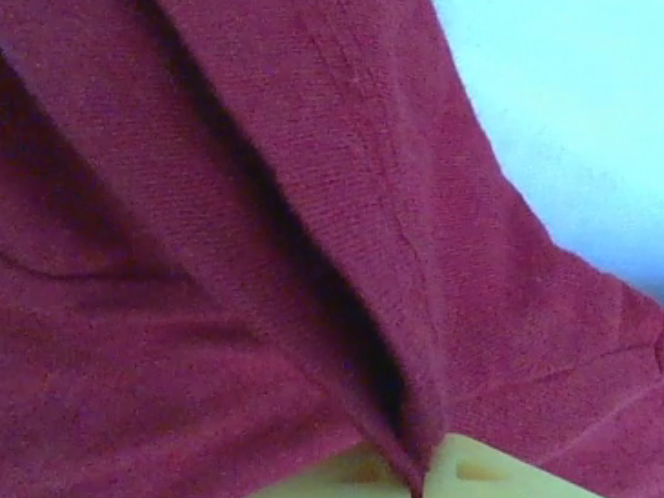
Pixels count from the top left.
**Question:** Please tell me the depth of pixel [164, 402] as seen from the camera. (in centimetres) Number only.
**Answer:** 15.1

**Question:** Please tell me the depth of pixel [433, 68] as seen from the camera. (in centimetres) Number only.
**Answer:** 14.4

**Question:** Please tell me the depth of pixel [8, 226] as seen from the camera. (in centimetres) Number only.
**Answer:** 12.9

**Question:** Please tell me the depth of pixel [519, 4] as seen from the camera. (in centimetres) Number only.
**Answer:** 15.6

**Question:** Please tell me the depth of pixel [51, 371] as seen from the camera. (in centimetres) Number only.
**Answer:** 14.2

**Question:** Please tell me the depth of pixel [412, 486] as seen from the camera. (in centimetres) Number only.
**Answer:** 7.7

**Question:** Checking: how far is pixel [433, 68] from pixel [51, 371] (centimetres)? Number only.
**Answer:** 9.5

